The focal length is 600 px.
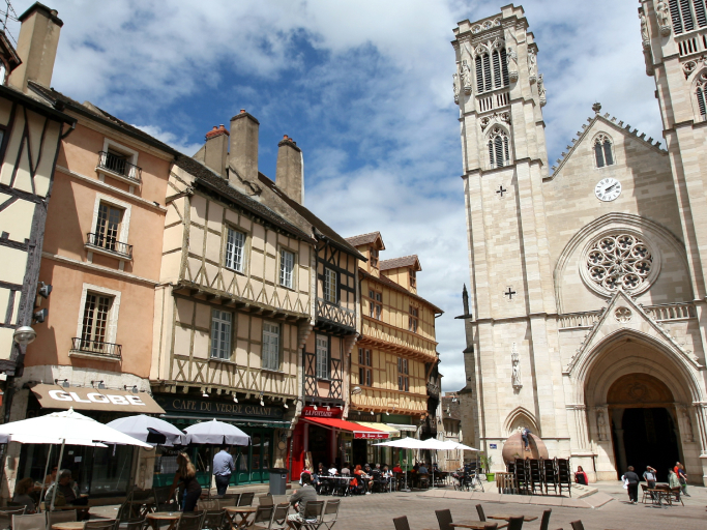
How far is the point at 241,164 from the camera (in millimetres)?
21309

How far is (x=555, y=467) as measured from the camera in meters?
17.1

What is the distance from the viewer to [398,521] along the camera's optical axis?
6775mm

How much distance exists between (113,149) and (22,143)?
9.12 feet

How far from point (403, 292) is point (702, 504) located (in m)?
13.2

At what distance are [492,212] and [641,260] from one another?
20.3 feet

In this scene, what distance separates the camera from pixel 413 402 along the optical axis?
85.6ft

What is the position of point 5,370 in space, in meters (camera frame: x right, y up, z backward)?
(-6.20, -1.87, -10.49)

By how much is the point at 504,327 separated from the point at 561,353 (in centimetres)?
237

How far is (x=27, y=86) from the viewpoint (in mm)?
13722

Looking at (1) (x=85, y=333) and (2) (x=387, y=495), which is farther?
(2) (x=387, y=495)

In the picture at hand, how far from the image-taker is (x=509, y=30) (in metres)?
28.6

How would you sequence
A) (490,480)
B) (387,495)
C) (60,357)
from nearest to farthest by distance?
(60,357)
(387,495)
(490,480)

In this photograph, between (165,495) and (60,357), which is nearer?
(165,495)

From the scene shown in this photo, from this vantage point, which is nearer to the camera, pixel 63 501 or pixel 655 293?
pixel 63 501

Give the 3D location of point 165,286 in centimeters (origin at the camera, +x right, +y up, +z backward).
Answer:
(-449, -51, -1412)

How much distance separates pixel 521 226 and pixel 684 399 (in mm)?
8842

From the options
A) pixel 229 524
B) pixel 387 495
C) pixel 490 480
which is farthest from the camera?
pixel 490 480

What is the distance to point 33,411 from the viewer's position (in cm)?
1140

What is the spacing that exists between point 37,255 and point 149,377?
383cm

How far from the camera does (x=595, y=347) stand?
22791 millimetres

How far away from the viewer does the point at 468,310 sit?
111 ft

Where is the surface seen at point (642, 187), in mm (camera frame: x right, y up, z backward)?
(11815, 3164, -24983)
